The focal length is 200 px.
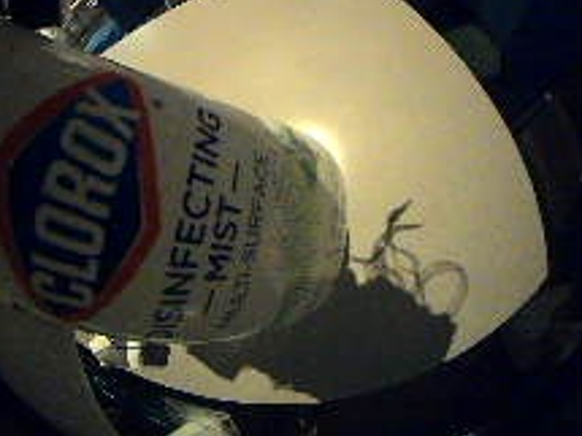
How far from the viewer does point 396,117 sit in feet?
0.663

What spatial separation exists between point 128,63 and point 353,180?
565mm

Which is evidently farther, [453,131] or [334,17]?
[334,17]

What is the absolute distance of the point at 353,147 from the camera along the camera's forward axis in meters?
0.211

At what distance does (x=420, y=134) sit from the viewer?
0.197 m

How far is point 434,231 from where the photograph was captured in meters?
0.193

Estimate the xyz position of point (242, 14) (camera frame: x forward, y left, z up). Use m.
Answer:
(0.251, 0.096, 0.381)

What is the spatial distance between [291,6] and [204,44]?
18.7cm

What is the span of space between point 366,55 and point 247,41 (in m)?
0.201

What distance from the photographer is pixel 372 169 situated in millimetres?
206

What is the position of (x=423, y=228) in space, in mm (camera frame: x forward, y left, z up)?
(195, -133, -21)

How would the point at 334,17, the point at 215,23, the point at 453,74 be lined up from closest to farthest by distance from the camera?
the point at 453,74, the point at 334,17, the point at 215,23

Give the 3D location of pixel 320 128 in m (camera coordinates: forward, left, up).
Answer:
(0.218, -0.036, 0.100)

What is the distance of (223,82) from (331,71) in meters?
0.164

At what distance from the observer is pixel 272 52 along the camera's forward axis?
0.766 ft

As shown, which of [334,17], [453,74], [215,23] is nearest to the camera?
[453,74]

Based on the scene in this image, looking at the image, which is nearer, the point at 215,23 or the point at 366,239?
the point at 366,239

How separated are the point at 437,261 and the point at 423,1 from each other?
1.188m

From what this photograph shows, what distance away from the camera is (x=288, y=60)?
22.9 centimetres

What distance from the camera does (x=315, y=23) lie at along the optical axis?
22.3 cm

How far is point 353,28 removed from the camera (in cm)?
21.2

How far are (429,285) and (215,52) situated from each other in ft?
1.470
